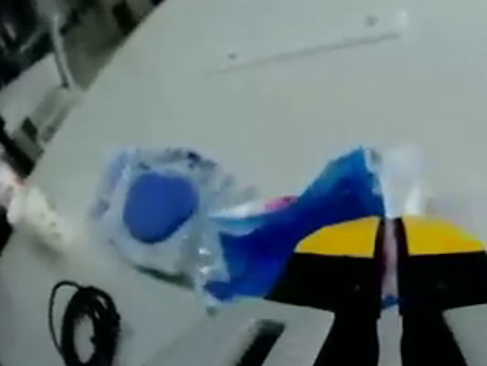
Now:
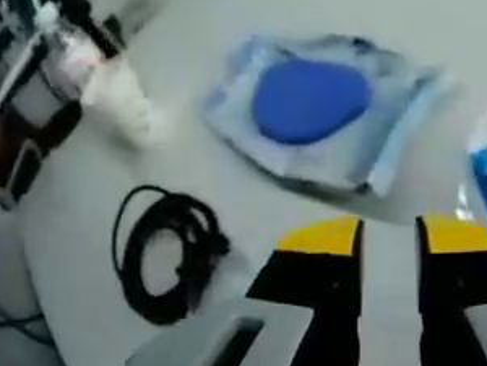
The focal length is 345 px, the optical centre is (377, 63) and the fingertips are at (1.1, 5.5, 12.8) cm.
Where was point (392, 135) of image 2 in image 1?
[207, 231]
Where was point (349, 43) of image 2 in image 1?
[185, 156]
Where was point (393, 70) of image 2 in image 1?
[209, 179]
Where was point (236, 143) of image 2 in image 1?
[117, 244]
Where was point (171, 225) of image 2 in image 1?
[85, 310]
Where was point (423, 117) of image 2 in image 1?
[223, 215]
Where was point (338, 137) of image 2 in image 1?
[177, 235]
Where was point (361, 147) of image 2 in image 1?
[191, 242]
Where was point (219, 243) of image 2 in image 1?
[115, 319]
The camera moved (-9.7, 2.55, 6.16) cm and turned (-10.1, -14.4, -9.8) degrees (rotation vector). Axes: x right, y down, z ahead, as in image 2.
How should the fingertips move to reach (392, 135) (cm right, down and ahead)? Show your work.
Match in image 1: (207, 231)
Lens distortion: too large to triangulate
Estimated depth ≈ 18.1 cm
Right of the camera = (x − centre x) × depth ÷ focal length = (392 − 377) × 18.1 ÷ 345 = 0.8 cm
Down from the camera = (y − centre y) × depth ÷ focal length = (135 − 63) × 18.1 ÷ 345 = 3.8 cm
From the fingertips = (right, down, depth) − fingertips = (0.8, 3.8, 18.1) − (1.1, 5.5, 12.8) = (-0.3, -1.7, 5.3) cm
Would the fingertips close on that exact spot? no
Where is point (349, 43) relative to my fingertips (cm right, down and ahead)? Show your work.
Match in image 1: (185, 156)
Lens distortion: too large to triangulate
Estimated depth ≈ 28.9 cm
Right of the camera = (x − centre x) × depth ÷ focal length = (349 − 377) × 28.9 ÷ 345 = -2.3 cm
Down from the camera = (y − centre y) × depth ÷ focal length = (43 − 63) × 28.9 ÷ 345 = -1.7 cm
From the fingertips = (right, down, depth) − fingertips = (-2.3, -1.7, 28.9) − (1.1, 5.5, 12.8) = (-3.4, -7.2, 16.1) cm
Would the fingertips close on that exact spot? no
